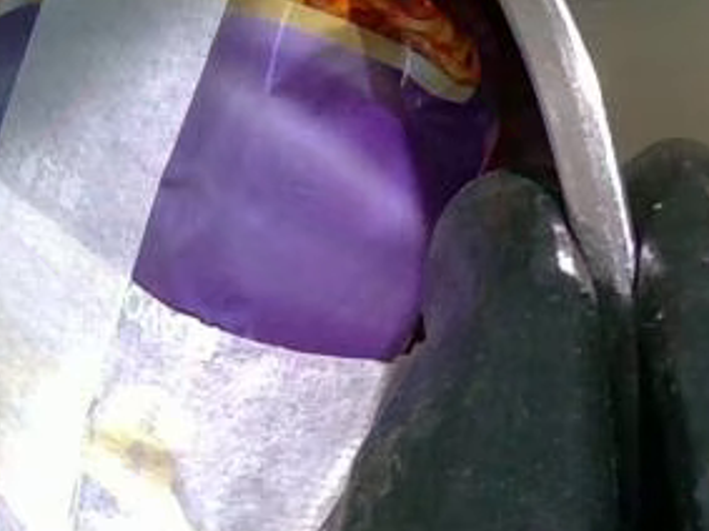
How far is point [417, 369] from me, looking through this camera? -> Roughly 7.3cm.
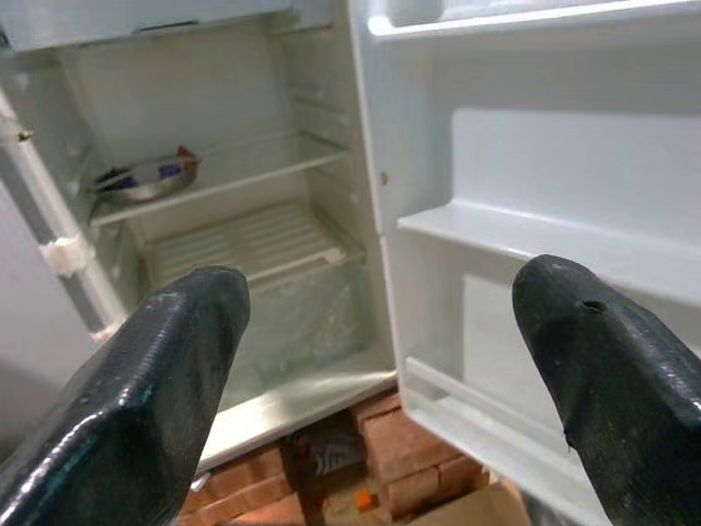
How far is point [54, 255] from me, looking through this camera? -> Roughly 49.8cm.
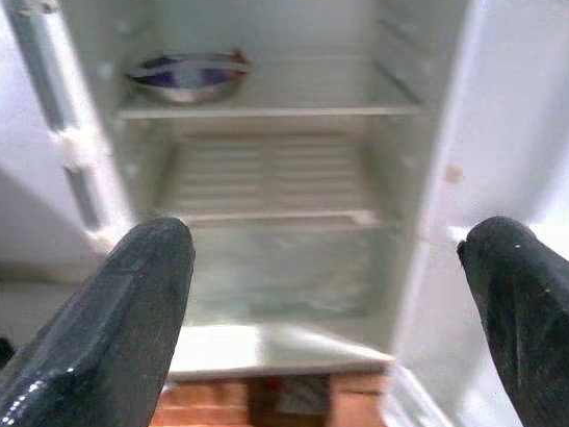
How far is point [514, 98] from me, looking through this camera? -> Roughly 28.6cm.
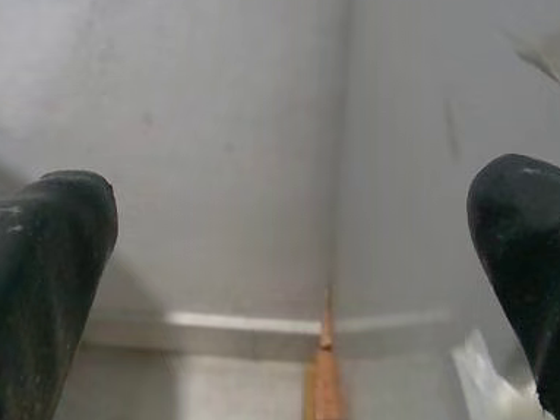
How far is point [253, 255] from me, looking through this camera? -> Roughly 82.9cm.
